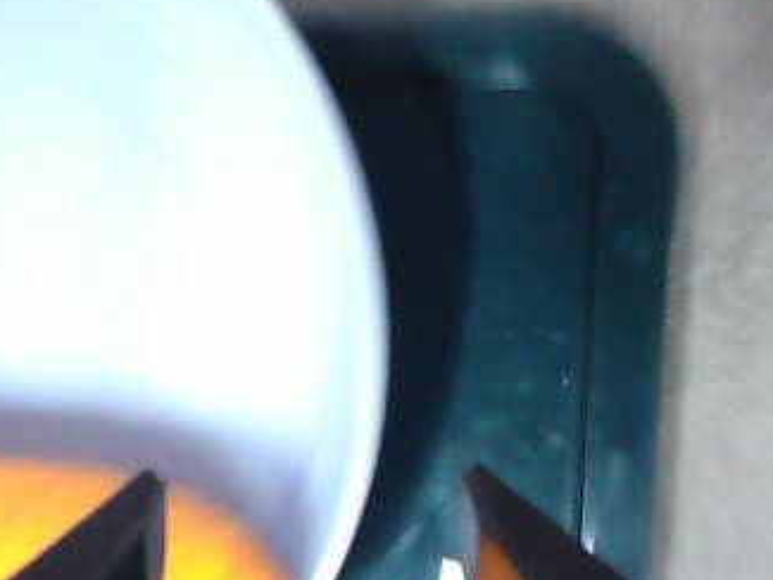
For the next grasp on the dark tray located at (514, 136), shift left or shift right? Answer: right
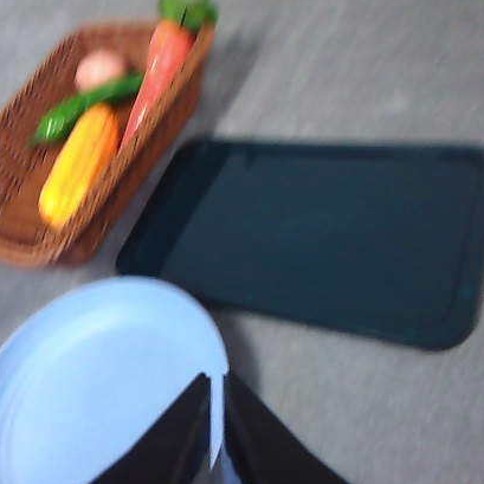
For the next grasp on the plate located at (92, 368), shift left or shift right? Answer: left
